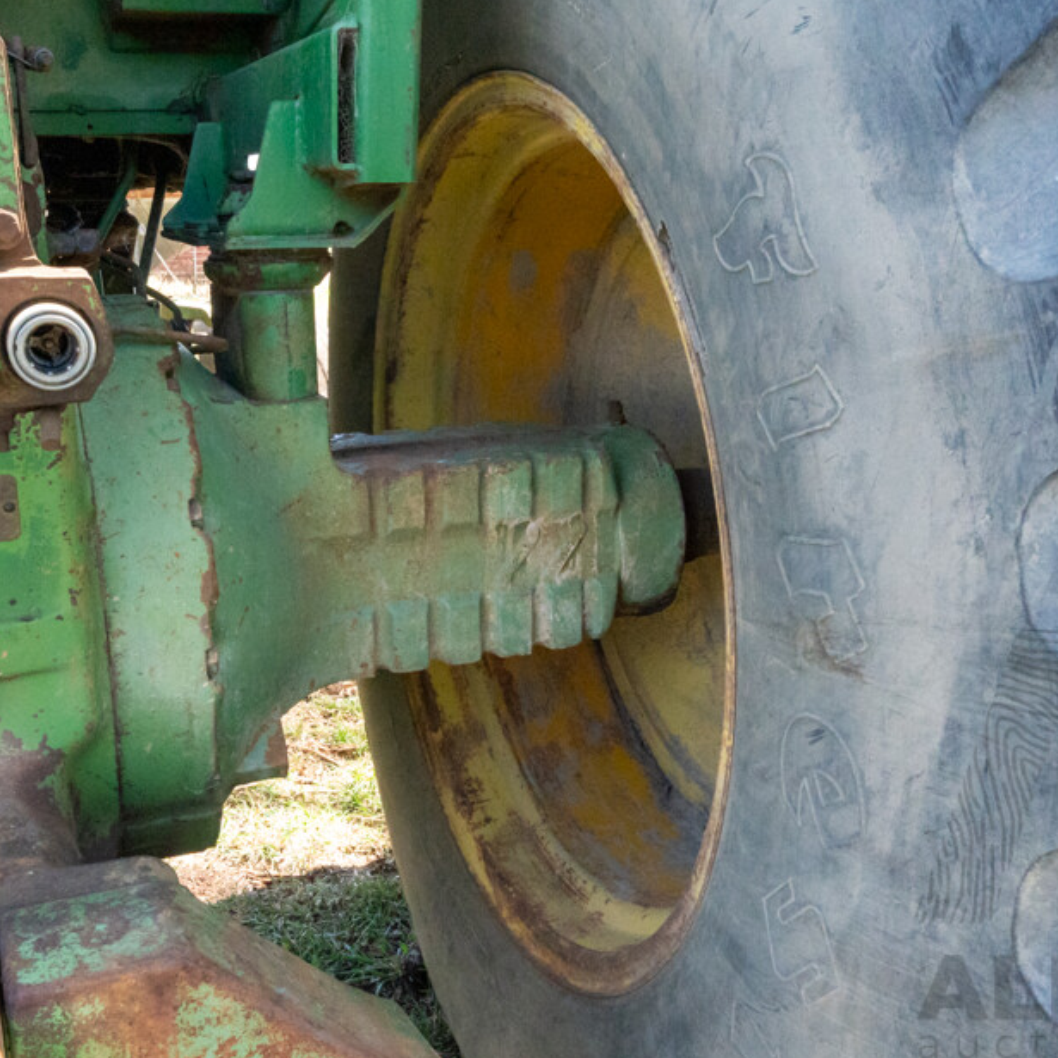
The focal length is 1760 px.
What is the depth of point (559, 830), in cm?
188.8
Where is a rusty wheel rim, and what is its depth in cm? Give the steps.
Position in the image: (658, 685)
Opposite edges: (503, 73), (615, 988)
Span in the image = √((615 - 503)² + (988 - 73)²) = 922 px
Real span ≈ 99.2 cm
Depth = focal length × real span / span in the image = 1760 × 99.2 / 922 = 189.4 cm
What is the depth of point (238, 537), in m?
1.520
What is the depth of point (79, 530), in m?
1.447
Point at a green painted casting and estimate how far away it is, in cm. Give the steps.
Position in the image: (336, 561)
Opposite edges: (109, 604), (675, 498)
Span in the image = √((675 - 109)² + (604 - 498)²) = 576 px
Real span ≈ 51.7 cm
Depth = focal length × real span / span in the image = 1760 × 51.7 / 576 = 158.0 cm
